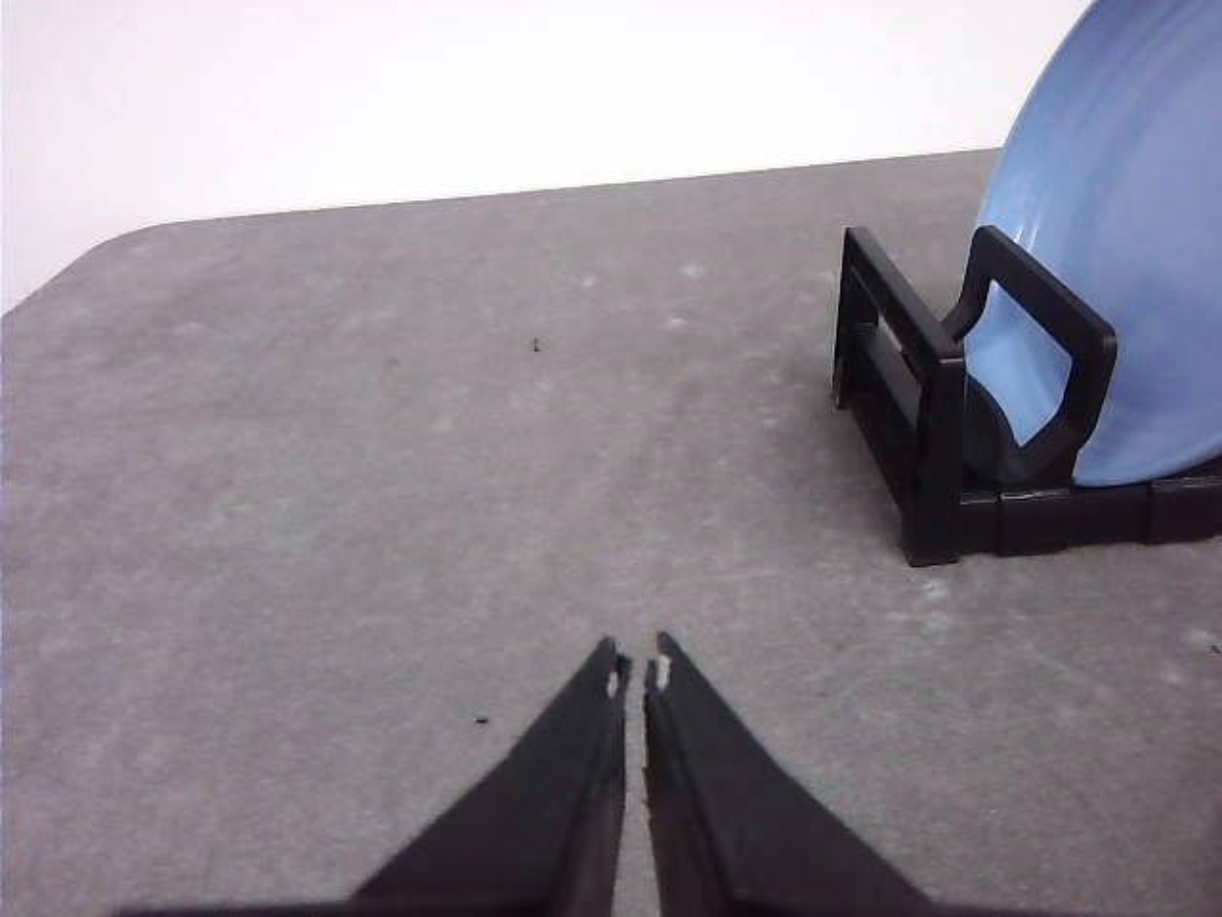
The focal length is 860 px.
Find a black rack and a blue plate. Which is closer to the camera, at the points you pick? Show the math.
Black rack: pixel (969, 488), depth ≈ 30.2 cm
Blue plate: pixel (1104, 186), depth ≈ 35.0 cm
Depths: 30.2 < 35.0
Closer: black rack
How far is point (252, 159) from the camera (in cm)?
68.0
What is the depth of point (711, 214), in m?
0.620
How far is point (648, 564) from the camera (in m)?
0.314
